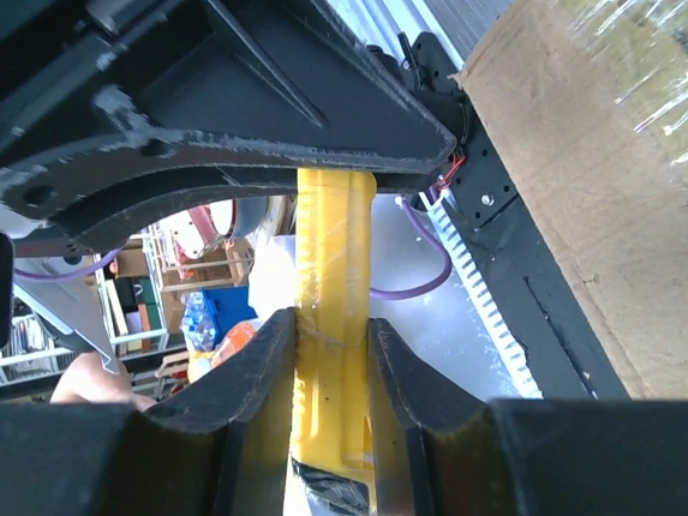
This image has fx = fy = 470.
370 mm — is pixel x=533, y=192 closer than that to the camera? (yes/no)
yes

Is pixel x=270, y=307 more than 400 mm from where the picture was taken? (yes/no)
yes

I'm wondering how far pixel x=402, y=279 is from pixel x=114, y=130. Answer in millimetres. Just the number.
455

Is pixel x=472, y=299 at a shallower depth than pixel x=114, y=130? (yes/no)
no

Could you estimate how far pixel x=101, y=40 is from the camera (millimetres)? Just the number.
118

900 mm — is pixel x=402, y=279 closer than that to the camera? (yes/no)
yes

